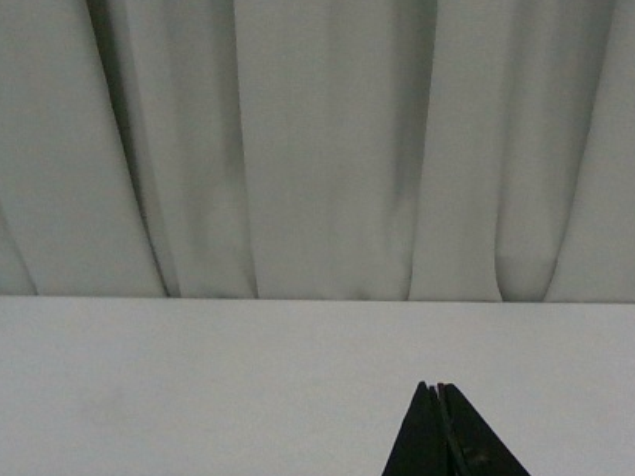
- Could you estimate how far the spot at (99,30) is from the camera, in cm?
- 48 cm
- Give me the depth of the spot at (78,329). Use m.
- 0.57 m
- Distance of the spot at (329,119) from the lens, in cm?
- 47 cm
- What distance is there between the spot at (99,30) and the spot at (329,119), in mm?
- 188 mm
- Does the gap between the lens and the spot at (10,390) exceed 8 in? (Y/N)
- Y
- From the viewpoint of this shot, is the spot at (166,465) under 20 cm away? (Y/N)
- N
